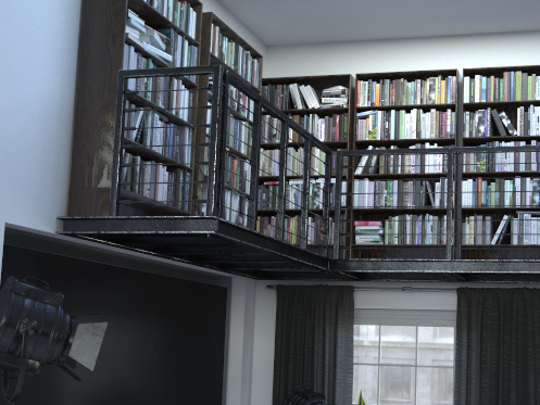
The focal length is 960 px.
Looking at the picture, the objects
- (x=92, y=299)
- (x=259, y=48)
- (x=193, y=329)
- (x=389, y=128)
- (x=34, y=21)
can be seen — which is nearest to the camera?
(x=34, y=21)

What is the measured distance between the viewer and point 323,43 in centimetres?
851

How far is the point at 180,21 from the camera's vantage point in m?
6.39

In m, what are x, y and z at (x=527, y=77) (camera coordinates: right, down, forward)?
(2.06, -1.00, 7.60)

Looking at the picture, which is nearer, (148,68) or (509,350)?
(148,68)

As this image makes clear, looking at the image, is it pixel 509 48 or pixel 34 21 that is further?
pixel 509 48

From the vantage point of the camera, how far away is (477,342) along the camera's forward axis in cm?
756

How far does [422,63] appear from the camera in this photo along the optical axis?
26.8 ft

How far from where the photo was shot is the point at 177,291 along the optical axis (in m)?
7.16

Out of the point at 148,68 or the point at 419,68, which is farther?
the point at 419,68

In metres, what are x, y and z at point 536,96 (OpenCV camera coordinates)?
(2.11, -0.85, 7.54)

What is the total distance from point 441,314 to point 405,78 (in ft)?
6.58

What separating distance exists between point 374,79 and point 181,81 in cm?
228

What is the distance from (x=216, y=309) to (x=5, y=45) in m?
3.40

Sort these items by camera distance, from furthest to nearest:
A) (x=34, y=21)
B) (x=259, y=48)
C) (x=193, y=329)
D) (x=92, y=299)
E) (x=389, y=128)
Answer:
(x=259, y=48), (x=389, y=128), (x=193, y=329), (x=92, y=299), (x=34, y=21)

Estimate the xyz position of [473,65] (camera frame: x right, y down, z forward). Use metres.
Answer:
(1.71, -1.15, 8.03)

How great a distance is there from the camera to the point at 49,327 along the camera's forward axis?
397cm

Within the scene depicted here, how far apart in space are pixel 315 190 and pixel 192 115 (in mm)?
1822

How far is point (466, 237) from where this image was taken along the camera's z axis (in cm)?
755

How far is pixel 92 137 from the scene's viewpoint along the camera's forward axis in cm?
555

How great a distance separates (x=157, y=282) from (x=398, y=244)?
2031mm

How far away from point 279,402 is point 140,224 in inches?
126

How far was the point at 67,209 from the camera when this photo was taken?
5.53 meters
